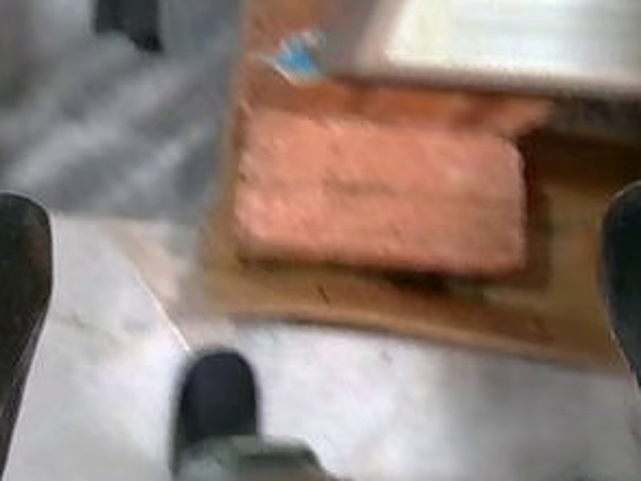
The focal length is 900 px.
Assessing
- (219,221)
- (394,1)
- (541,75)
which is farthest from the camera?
(219,221)

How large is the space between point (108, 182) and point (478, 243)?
305 millimetres

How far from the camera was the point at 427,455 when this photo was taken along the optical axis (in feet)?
2.351

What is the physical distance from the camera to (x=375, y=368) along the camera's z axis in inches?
28.45

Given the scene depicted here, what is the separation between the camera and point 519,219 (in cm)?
62.7

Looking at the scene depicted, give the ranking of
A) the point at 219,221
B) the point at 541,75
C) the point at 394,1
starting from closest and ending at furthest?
the point at 394,1, the point at 541,75, the point at 219,221

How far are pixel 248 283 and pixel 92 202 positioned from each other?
0.488 feet

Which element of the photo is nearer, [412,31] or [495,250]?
[412,31]

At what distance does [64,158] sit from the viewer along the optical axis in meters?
0.726

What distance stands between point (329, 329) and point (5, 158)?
0.302m

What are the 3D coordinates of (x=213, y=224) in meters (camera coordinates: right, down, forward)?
(-0.088, -0.014, 0.717)

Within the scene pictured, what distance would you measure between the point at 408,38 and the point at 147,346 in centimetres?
33.3

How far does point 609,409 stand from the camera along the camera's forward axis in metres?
0.740

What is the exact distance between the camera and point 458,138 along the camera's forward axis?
62.8cm

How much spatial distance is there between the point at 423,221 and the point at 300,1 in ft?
0.572

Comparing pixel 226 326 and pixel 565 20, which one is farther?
pixel 226 326

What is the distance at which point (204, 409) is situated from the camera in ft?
2.237

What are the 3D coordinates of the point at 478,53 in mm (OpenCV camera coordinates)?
(92, -110, 521)

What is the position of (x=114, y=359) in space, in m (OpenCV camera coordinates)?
(-0.162, 0.093, 0.698)

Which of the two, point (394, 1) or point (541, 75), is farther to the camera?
point (541, 75)

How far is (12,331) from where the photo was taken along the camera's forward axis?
90 millimetres

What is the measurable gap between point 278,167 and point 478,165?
140 millimetres

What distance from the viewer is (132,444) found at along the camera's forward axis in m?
0.688
